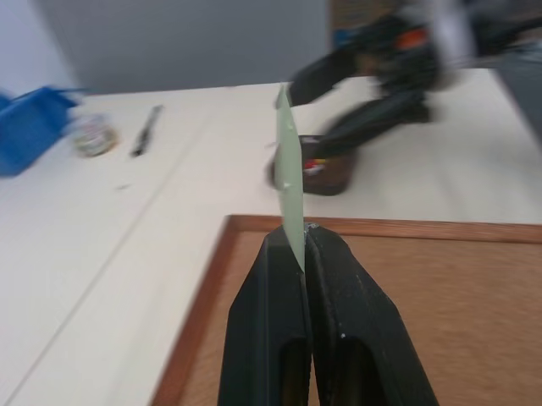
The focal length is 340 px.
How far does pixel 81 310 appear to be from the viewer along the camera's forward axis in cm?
28.5

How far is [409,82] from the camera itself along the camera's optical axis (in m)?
0.211

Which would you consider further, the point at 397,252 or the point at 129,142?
the point at 129,142

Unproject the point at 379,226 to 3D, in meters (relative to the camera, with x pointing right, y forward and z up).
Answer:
(0.089, 0.273, -0.018)

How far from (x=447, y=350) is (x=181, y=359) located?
164 mm

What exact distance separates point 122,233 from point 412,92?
0.998 ft

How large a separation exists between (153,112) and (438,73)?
0.497m

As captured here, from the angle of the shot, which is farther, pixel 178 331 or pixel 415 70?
pixel 178 331

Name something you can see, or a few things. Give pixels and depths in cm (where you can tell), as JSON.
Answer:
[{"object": "green note", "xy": [290, 170]}, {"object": "pushpins", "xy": [314, 167], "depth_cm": 34.8}]

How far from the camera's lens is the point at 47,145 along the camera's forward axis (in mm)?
555

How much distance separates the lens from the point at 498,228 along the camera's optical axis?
0.834 feet

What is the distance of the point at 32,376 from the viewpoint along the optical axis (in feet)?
0.806

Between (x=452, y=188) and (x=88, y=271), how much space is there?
0.357 m

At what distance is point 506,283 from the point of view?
22.0 centimetres

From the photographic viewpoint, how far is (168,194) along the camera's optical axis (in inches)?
15.55

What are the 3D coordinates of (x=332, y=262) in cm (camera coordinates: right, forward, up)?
(1.3, 7.2, -1.3)

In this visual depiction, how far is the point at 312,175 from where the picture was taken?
343mm

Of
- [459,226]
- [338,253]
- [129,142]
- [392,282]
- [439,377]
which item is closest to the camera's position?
[338,253]
